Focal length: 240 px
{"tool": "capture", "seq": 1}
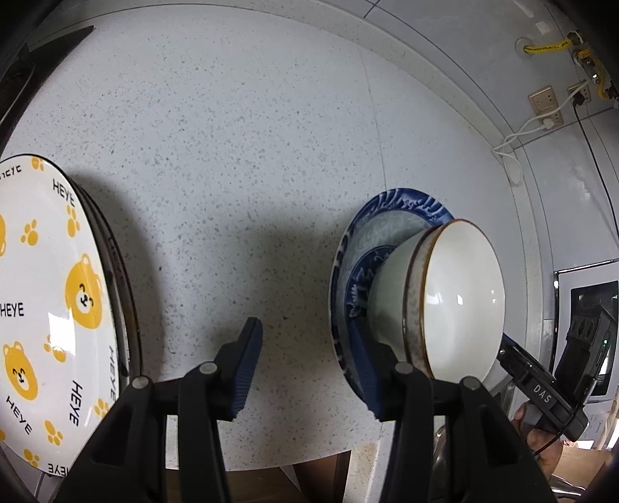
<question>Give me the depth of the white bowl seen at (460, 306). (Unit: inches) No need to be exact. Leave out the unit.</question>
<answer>6</answer>
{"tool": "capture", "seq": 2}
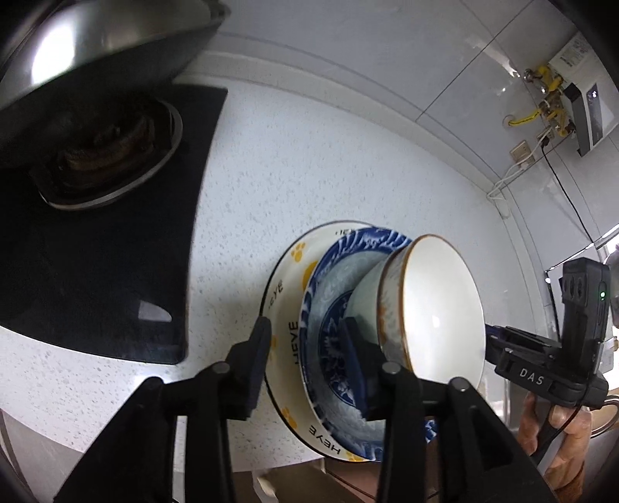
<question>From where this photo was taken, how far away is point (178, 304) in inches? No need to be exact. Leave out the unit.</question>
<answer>6</answer>
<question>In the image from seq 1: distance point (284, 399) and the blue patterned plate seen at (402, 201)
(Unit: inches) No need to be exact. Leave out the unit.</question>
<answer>6</answer>
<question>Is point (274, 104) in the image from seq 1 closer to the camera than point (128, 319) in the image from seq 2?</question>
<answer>nope</answer>
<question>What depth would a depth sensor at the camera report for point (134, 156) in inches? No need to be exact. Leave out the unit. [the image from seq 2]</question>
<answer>7</answer>
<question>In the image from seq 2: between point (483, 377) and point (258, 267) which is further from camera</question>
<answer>point (483, 377)</answer>
